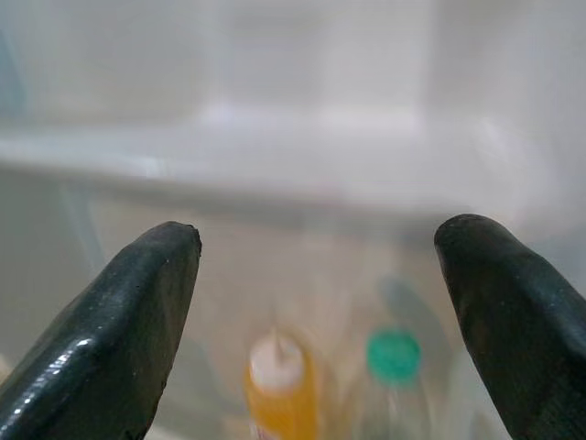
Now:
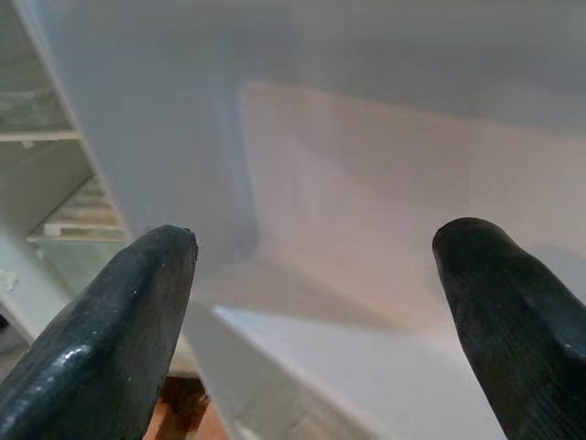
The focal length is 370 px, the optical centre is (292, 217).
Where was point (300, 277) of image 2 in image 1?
[56, 104]
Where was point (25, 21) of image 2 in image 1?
out of view
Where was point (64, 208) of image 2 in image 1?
out of view
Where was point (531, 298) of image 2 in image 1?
on the gripper
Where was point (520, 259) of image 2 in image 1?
on the gripper
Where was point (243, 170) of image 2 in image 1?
out of view
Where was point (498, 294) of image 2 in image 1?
on the gripper
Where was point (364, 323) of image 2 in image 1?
[121, 113]
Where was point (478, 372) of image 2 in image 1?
on the gripper
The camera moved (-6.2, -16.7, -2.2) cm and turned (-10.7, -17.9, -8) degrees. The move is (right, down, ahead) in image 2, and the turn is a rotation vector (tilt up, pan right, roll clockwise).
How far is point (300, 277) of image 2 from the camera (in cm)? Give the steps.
Same point in image 1: (56, 104)
Lens distortion: small
Without the rotation = (56, 104) rotated by (10.7, 17.9, 8) degrees = (204, 20)
Shift in y = 20 − 277 = -257 px
Pixels from centre = 20 − 217 = -197 px
Depth = (focal length × move down − pixels from centre × move ahead) ÷ shift = (370 × (-16.7) − (-197) × (-2.2)) ÷ (-257) = (-6179 − 433.4) ÷ (-257) = -6612.4 ÷ (-257) = 25.7 cm
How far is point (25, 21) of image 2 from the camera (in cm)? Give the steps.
Same point in image 1: out of view, so can't triangulate
Estimated depth ≈ 15.8 cm
